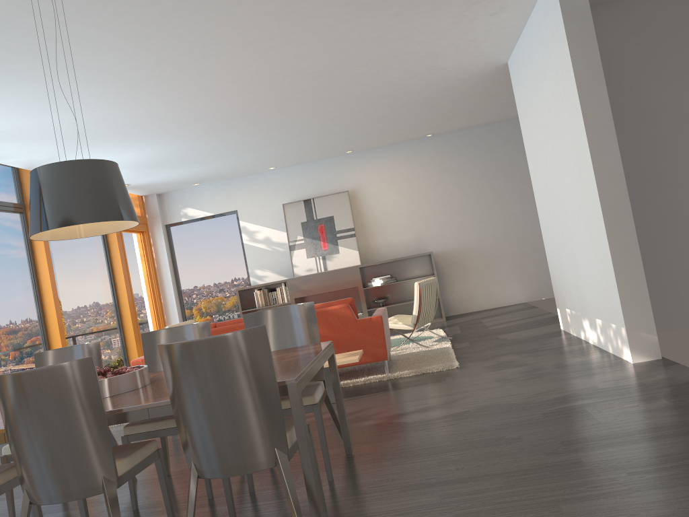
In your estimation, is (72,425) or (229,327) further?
(229,327)

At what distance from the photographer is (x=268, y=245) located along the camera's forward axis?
10.8 metres

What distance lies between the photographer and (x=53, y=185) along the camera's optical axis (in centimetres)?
305

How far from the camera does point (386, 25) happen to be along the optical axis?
5.18m

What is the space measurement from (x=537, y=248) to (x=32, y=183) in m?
8.71

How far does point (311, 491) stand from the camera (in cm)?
253

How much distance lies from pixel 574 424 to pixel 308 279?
6.88 metres

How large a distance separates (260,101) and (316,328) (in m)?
3.68

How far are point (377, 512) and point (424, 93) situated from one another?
591cm

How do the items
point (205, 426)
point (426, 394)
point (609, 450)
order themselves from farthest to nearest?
1. point (426, 394)
2. point (609, 450)
3. point (205, 426)

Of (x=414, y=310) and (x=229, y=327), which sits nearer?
(x=229, y=327)

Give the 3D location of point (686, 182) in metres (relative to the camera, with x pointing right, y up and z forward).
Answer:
(3.19, 0.66, 5.57)

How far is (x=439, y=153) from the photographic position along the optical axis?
34.4 feet

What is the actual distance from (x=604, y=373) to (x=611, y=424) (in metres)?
1.24

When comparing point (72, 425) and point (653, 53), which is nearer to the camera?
point (72, 425)

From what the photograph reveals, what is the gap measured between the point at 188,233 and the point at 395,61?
6.19 m

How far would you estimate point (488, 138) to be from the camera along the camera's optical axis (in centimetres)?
1037

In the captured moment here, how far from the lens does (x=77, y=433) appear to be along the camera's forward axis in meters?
2.49

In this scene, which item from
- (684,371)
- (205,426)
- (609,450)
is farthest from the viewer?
(684,371)

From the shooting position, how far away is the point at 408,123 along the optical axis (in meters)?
9.12

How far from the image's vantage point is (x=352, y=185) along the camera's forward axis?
34.9ft

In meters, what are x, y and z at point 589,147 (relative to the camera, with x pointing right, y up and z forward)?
(1.91, 0.83, 4.67)

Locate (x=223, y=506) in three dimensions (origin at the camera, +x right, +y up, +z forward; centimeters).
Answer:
(-65, -136, 320)
